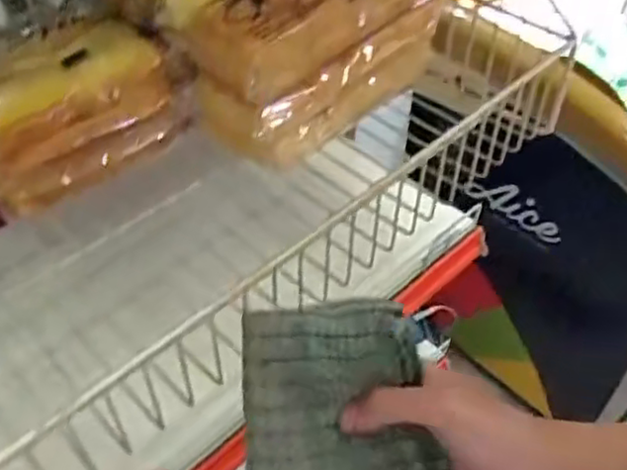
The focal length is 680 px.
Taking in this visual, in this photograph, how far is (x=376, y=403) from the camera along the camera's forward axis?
0.362m

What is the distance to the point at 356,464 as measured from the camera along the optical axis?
1.204 ft

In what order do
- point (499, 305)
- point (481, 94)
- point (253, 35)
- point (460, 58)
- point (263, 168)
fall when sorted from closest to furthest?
point (253, 35), point (263, 168), point (481, 94), point (460, 58), point (499, 305)

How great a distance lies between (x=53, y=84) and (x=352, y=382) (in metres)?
0.360

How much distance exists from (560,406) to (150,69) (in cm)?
123.3

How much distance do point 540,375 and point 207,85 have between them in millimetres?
1100

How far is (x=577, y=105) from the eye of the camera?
92.5 cm

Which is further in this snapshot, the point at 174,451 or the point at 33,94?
the point at 174,451

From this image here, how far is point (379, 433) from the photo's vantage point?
14.65 inches

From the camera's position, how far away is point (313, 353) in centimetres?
36.9

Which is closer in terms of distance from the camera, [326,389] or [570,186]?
[326,389]

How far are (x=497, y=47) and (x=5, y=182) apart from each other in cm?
76.9

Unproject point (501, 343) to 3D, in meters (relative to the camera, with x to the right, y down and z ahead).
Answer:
(0.389, 0.225, 1.404)

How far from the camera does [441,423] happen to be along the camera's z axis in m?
0.354

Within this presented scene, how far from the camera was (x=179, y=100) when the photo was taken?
0.606m

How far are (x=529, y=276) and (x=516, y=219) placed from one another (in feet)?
0.501

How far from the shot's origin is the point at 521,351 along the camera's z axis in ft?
4.622

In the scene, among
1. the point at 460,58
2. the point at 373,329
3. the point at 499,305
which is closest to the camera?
the point at 373,329

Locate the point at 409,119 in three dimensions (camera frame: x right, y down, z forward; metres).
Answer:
(0.094, -0.113, 0.663)

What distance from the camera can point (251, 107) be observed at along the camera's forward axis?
0.574m

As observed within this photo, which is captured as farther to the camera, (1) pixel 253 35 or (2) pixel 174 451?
(2) pixel 174 451

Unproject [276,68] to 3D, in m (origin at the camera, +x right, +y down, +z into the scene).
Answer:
(-0.030, -0.135, 0.551)

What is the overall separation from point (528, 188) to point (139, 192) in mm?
706
